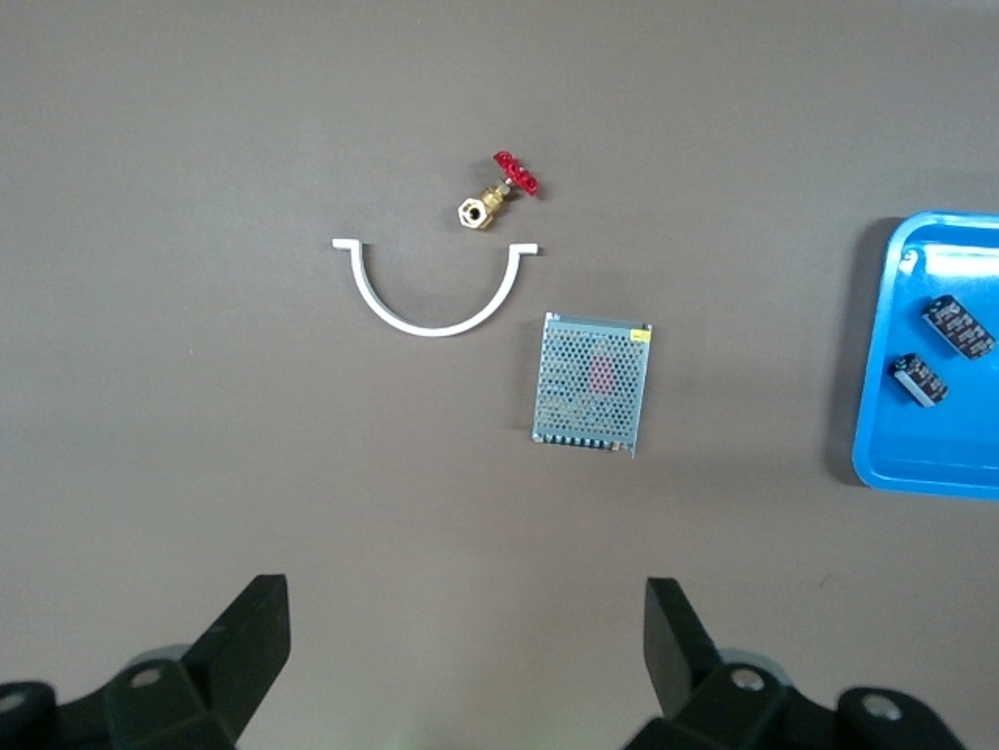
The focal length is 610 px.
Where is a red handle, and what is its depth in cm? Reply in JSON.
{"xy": [525, 180], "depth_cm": 54.8}
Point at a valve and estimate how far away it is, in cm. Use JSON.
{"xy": [476, 211], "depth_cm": 57.8}
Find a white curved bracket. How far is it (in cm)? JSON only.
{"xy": [525, 249], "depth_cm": 57.4}
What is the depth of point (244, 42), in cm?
58.4
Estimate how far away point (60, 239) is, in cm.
62.3
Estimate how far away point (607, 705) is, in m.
0.664
